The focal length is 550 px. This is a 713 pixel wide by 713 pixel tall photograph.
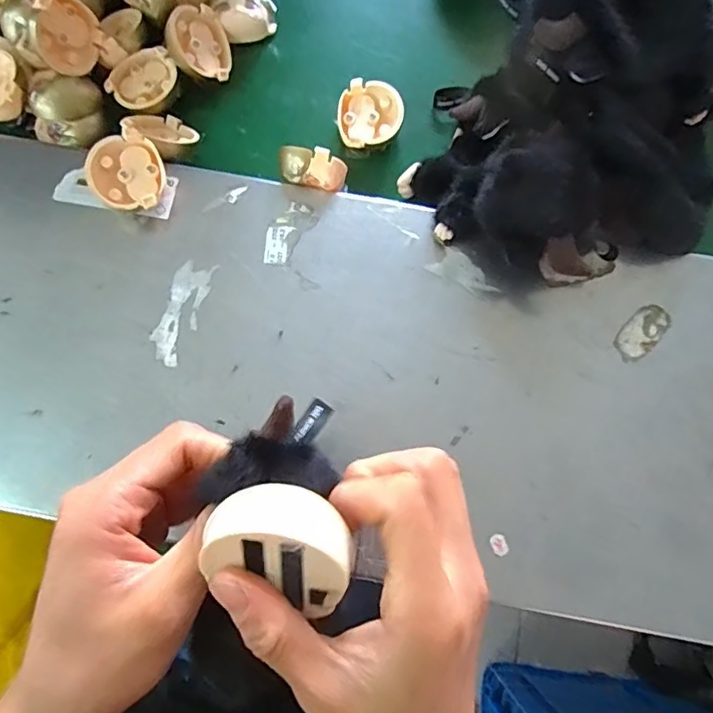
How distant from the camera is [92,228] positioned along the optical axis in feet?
1.200

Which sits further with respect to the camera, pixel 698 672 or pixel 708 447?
pixel 698 672

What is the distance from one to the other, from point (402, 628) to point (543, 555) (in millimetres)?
161

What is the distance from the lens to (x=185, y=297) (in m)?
0.355

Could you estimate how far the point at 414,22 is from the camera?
17.17 inches

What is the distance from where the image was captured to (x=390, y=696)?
197 millimetres

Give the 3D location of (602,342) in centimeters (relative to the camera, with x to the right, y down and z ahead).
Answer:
(15.8, -0.9, 35.1)

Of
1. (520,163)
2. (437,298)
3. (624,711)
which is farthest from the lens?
(624,711)

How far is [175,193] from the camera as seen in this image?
1.217 ft

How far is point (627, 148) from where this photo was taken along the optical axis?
0.318 metres

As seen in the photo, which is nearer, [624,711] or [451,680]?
[451,680]

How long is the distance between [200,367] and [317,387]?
75 mm

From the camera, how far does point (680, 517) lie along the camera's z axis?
0.331m

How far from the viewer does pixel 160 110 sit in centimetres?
39.7

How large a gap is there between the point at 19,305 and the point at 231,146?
0.608ft

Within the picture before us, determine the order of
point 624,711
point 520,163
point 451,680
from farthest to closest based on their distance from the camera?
point 624,711 > point 520,163 > point 451,680

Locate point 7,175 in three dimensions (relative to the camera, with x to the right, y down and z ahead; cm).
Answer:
(-23.7, -12.3, 37.2)

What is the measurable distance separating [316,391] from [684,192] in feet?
0.842

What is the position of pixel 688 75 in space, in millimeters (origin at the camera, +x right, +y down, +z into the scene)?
(192, -163, 317)

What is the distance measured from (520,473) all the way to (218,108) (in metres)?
0.337

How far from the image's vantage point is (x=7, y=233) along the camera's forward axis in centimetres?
36.1

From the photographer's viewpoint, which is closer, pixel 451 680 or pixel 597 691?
pixel 451 680

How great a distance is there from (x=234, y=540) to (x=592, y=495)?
232 millimetres
